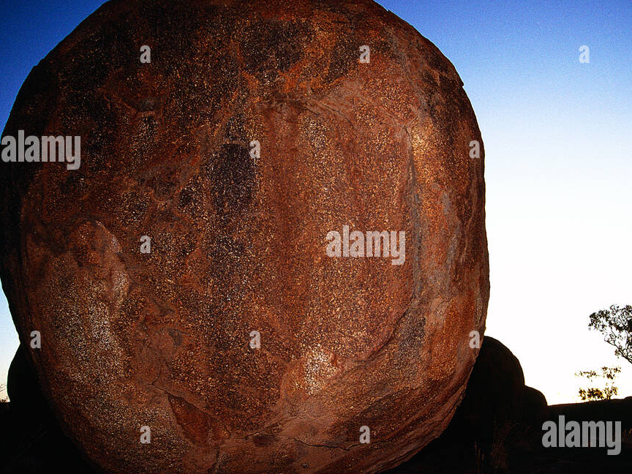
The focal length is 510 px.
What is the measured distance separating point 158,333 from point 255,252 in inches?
28.4

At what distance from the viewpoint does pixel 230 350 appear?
9.30ft

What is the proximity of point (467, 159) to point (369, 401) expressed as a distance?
1.64 metres

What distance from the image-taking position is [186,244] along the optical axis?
2.88 m

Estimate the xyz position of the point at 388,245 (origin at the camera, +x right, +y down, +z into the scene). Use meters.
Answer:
(0.42, 0.05, 2.88)

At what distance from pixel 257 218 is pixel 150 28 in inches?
52.2

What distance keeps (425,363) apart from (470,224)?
936 mm

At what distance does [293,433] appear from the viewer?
2899 millimetres

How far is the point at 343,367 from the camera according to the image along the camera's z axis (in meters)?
2.83

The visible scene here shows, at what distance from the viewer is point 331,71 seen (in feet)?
9.80

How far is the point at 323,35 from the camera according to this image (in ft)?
9.98

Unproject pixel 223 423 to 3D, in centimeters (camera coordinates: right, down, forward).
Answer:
(-53, 107, 290)

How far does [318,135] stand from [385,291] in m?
0.96

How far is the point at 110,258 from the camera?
2972mm

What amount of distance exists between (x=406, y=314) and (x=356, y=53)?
1.54 metres

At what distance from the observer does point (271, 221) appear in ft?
9.37

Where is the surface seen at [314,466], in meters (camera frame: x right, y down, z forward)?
(-0.01, 1.41, 3.04)

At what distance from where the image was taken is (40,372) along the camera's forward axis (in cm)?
326
